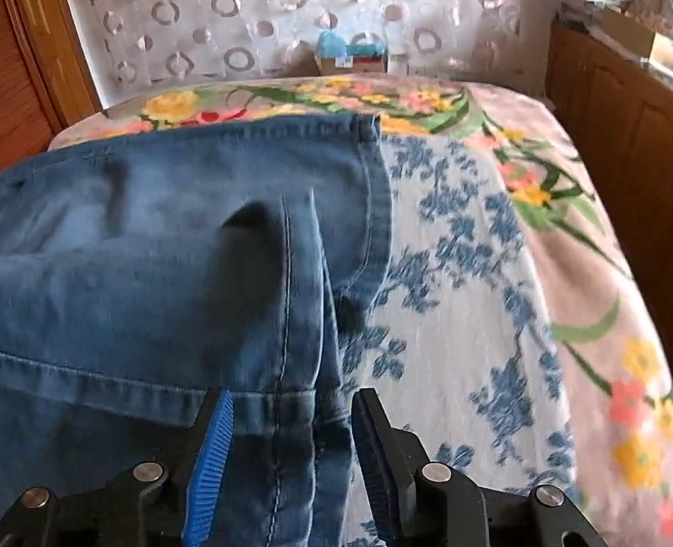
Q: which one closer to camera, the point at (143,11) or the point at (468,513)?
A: the point at (468,513)
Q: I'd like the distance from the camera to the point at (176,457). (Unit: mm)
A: 76 millimetres
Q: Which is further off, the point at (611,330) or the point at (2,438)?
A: the point at (611,330)
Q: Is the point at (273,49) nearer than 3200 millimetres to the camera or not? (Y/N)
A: Y
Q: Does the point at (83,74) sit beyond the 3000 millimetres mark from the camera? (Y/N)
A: N
